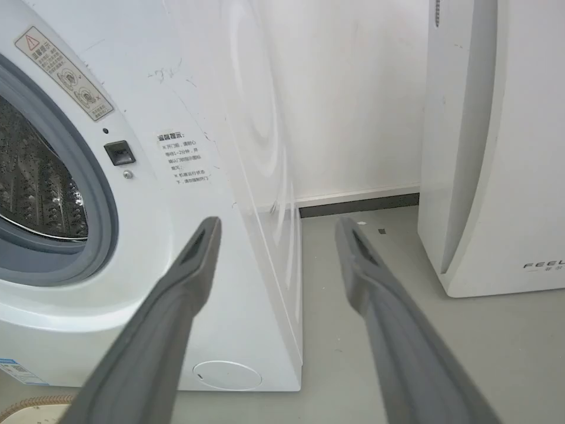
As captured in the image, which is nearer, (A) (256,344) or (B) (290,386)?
(A) (256,344)

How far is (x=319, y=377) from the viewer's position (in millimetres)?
538

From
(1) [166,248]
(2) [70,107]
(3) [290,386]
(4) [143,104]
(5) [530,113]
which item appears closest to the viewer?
(4) [143,104]

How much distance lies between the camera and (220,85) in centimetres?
26.5

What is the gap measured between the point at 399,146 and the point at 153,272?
0.67 m

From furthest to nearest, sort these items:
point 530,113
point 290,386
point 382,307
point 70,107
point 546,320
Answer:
point 546,320, point 290,386, point 530,113, point 70,107, point 382,307

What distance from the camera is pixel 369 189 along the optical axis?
84.8cm

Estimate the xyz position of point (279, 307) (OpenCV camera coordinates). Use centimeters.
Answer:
(-0.4, 12.9, 39.3)

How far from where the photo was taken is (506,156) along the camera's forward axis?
0.39 meters

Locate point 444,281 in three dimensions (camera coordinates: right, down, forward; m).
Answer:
(0.335, 0.145, 0.603)

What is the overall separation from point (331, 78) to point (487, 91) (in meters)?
0.37

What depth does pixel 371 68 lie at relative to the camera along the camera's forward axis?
2.167ft

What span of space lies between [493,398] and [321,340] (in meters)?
0.30

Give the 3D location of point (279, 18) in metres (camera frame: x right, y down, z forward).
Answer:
(-0.007, -0.419, 0.617)

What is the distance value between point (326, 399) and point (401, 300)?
53.1cm

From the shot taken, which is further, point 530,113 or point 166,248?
point 530,113

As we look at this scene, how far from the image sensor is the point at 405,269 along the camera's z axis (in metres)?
0.70

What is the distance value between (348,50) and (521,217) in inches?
18.67

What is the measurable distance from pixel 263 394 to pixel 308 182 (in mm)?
545

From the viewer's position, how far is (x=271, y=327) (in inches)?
15.10

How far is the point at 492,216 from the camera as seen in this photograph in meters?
0.46

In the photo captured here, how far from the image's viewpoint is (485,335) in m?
0.54

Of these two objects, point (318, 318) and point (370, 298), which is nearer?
point (370, 298)
